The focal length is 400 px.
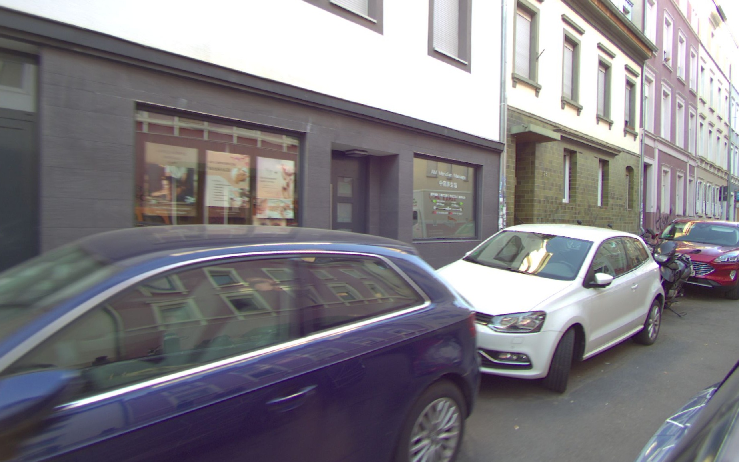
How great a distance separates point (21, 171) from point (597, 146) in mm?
14662

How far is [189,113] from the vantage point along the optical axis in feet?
16.2

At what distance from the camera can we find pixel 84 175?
4112 millimetres

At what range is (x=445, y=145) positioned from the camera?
26.4ft

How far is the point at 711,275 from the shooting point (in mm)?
8553

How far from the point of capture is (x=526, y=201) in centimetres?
1090

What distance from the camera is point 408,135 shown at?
24.2ft

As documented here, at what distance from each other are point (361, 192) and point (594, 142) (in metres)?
9.30

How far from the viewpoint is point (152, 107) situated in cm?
465

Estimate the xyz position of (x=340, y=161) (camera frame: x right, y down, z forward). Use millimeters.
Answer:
(-518, -1206, 7089)

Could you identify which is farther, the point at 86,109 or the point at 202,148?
the point at 202,148

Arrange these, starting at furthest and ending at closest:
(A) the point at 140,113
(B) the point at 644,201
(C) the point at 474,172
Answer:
(B) the point at 644,201
(C) the point at 474,172
(A) the point at 140,113

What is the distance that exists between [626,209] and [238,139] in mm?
15091

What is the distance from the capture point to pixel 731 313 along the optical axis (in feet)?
23.2

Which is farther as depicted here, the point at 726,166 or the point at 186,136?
the point at 726,166

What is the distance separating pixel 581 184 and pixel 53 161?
13050 millimetres

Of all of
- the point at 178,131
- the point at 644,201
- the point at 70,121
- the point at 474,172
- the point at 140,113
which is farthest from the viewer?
the point at 644,201

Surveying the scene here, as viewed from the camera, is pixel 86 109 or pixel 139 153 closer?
pixel 86 109

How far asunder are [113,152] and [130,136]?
25 cm

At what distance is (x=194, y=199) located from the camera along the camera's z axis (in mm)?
5014

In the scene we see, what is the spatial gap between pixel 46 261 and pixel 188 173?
3500 mm

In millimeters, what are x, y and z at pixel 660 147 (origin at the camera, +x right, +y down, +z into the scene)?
(12858, -3555, 17815)

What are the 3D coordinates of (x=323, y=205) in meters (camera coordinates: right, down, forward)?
(-0.72, -0.39, 6.11)
